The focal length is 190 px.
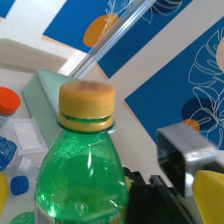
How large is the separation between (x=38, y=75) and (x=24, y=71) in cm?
17.2

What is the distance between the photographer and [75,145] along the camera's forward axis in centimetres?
9.4

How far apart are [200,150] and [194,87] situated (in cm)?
58.2

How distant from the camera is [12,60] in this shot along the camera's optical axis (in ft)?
1.88

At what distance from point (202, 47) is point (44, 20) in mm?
510

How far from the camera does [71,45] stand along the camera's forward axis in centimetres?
68.3

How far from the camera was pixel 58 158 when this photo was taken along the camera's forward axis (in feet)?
0.32

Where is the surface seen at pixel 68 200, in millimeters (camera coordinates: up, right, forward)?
(-45, -22, 92)

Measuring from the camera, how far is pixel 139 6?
2.253 feet

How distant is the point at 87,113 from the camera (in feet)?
0.28

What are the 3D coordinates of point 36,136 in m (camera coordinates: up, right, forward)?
(-0.061, -0.189, 0.451)

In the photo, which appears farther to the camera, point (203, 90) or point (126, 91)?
point (126, 91)

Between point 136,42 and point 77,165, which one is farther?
point 136,42

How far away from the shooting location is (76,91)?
8.9 centimetres

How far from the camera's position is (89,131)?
9.0 centimetres

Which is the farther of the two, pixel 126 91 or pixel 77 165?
pixel 126 91

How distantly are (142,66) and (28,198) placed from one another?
584mm
